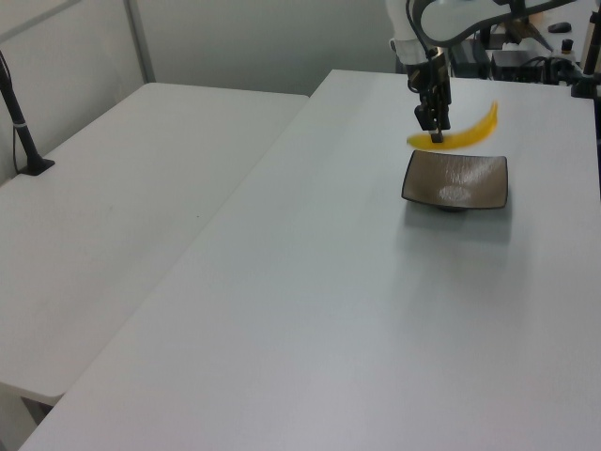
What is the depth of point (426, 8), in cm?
90.4
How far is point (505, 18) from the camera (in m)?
0.878
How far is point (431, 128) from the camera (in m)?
1.130
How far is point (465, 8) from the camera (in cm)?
88.3
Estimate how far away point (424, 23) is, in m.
0.916
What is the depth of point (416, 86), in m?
1.104
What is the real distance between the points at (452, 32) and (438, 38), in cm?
2.5
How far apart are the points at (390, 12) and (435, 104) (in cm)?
20.3
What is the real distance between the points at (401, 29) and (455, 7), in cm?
16.3
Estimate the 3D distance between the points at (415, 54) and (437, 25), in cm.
14.5
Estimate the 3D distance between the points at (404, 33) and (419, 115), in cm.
15.8
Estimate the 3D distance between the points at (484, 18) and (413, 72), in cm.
21.4
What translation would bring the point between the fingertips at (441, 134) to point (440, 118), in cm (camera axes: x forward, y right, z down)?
0.2, -0.1, -3.4
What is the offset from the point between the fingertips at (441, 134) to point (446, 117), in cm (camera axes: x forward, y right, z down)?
-0.5, 0.8, -3.4
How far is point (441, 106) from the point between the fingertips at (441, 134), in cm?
5.8
